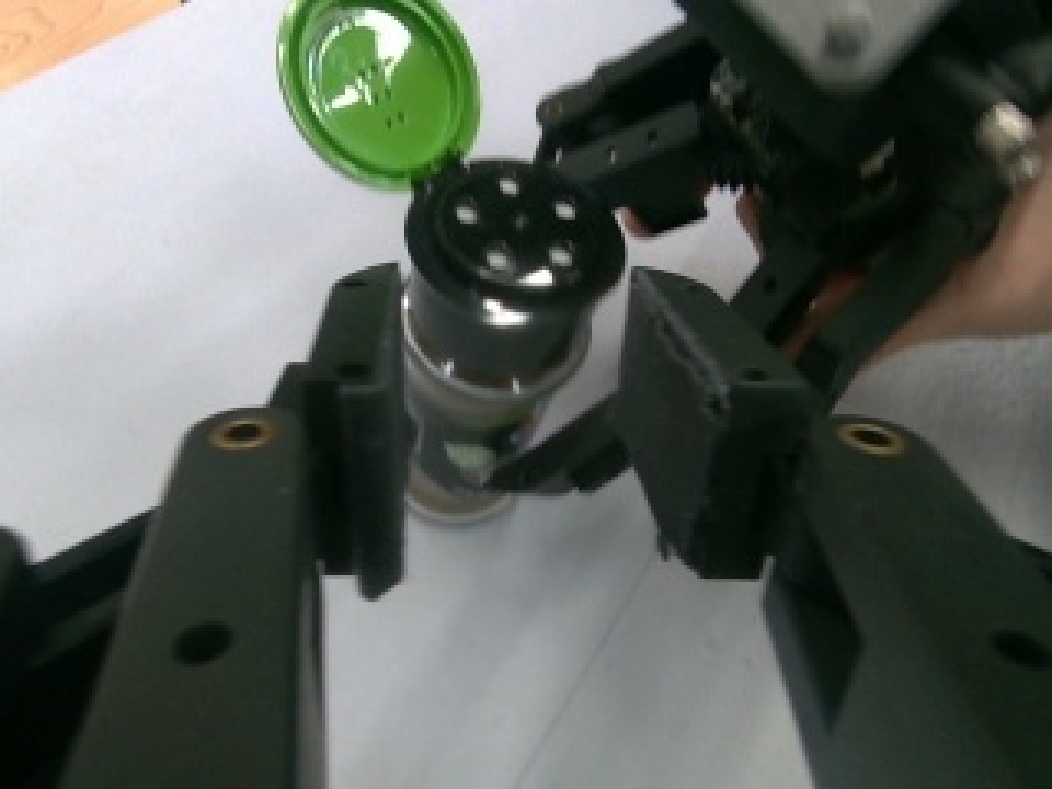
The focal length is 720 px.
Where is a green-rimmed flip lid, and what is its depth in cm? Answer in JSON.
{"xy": [379, 83], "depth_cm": 13.6}
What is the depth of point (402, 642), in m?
0.189
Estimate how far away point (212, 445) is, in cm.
7.5
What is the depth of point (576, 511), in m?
0.216
